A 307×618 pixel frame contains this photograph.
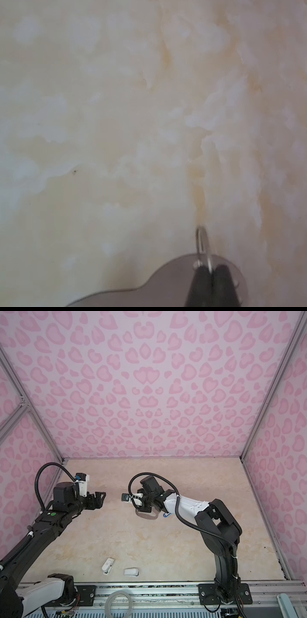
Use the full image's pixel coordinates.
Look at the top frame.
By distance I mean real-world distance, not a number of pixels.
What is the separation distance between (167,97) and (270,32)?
0.368ft

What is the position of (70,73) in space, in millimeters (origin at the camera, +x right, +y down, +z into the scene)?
(-49, -47, 187)

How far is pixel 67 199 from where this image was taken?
0.178 metres

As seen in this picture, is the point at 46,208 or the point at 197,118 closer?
the point at 46,208

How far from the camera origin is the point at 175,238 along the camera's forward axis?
188 millimetres

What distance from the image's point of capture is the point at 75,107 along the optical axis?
18.5cm

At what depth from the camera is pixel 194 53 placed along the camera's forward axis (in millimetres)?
207

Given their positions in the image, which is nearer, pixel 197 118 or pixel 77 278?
pixel 77 278

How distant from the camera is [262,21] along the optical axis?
226mm

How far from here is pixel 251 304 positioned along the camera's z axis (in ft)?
0.633

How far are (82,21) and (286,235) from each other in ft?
0.651

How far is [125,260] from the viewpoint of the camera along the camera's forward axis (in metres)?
0.181

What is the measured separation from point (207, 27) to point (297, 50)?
0.088 m

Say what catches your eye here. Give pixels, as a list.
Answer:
- wire split ring (202, 242)

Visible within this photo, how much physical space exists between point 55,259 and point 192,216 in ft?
0.259

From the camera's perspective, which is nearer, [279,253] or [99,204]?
[99,204]

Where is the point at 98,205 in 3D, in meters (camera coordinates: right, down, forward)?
(-0.029, 0.027, 0.181)

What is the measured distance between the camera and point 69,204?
17.8cm
